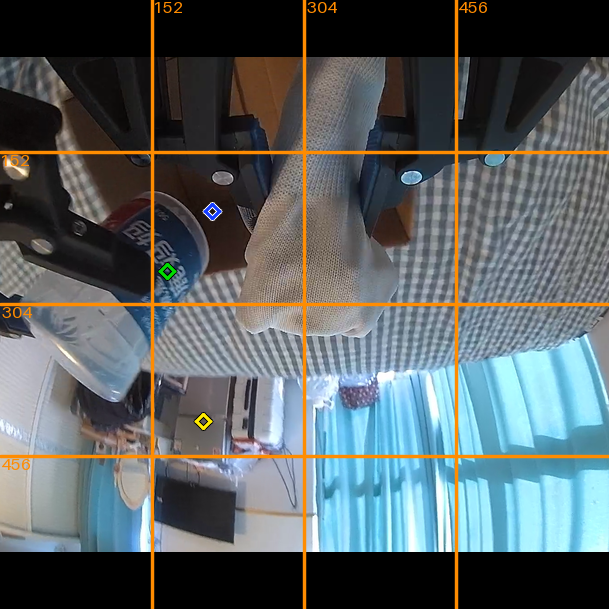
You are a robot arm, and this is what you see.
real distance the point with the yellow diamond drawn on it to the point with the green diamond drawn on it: 74.4 inches.
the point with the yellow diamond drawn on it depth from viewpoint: 66.9 inches.
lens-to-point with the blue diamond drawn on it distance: 10.7 inches.
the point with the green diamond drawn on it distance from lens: 4.4 inches.
